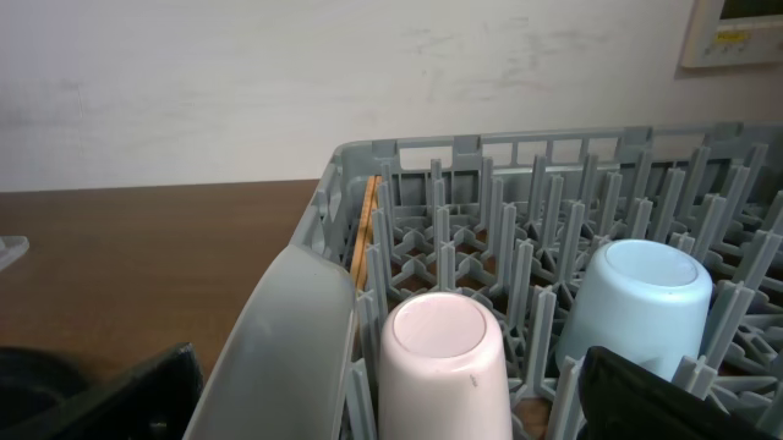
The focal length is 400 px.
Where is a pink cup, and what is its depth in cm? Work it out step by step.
Location: (444, 384)
Edge pixels: (379, 366), (504, 366)
Span in the image = 504 - 379 = 125 px
True span: about 5.9 cm
Depth = focal length * true span / span in the image = 400 * 5.9 / 125 = 18.9 cm
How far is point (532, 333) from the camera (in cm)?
24.7
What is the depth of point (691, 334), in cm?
20.5
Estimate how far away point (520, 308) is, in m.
0.305
